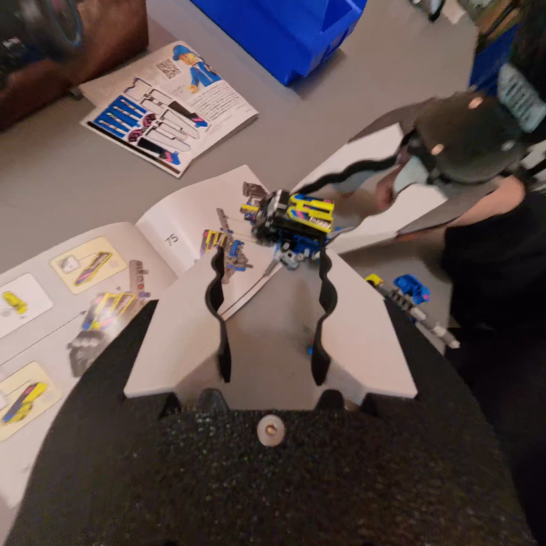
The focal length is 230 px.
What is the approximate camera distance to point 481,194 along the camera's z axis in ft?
0.54

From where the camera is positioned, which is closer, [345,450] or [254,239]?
[345,450]

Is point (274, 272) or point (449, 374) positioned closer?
point (449, 374)

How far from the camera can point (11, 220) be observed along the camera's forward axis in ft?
0.50

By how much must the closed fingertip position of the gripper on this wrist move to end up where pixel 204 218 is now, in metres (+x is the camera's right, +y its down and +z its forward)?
(-0.056, -0.030, 0.035)

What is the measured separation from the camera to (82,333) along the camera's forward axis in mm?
140

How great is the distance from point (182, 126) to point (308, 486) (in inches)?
10.67

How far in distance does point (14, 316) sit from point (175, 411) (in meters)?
0.14

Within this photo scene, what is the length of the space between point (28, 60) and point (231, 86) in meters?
0.17

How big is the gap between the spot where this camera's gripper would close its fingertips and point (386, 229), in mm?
93

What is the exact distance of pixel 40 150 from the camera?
0.17m

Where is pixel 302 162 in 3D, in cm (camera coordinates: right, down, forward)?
(3.7, -13.6, 28.2)

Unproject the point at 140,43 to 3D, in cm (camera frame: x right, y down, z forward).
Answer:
(-12.9, -22.4, 22.3)

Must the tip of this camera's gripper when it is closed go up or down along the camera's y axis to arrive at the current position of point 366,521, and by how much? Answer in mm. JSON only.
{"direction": "down", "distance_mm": 56}

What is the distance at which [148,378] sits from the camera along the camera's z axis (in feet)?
0.21

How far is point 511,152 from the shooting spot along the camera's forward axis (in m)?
0.16

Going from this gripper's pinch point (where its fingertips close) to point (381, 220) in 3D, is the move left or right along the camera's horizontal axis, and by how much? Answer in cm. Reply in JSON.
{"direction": "right", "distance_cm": 8.5}

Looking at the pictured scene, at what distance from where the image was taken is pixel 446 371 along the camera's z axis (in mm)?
66

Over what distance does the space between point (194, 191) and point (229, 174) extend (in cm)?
4.9

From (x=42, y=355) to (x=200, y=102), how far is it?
9.95 inches

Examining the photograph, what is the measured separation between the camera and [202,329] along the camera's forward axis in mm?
79

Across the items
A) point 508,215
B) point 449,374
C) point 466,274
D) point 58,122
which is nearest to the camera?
point 449,374

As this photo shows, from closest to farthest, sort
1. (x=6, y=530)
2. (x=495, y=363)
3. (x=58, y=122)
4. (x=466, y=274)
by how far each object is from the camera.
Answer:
(x=6, y=530), (x=58, y=122), (x=495, y=363), (x=466, y=274)

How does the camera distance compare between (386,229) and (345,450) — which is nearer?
(345,450)

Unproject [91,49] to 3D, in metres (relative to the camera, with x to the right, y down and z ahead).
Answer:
(-0.146, -0.181, 0.185)

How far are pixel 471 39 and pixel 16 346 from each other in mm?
1597

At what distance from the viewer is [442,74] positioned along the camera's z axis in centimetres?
63.3
